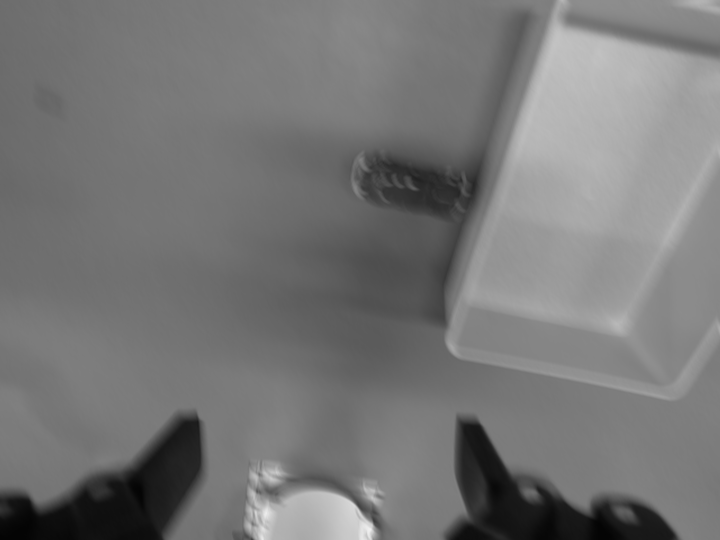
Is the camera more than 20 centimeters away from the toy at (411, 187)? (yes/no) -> yes
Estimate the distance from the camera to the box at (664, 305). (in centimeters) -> 46.3 centimeters
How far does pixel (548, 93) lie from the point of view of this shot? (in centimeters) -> 41.7 centimeters
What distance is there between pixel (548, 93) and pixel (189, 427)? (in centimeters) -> 42.6 centimeters
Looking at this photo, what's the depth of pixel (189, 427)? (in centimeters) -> 13.9 centimeters
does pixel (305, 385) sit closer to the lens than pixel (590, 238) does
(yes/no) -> no
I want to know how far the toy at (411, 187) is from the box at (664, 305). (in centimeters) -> 30.4 centimeters
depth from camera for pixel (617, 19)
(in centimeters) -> 37.3 centimeters
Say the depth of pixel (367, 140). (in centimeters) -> 44.4 centimeters
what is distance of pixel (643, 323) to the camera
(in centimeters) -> 48.5 centimeters
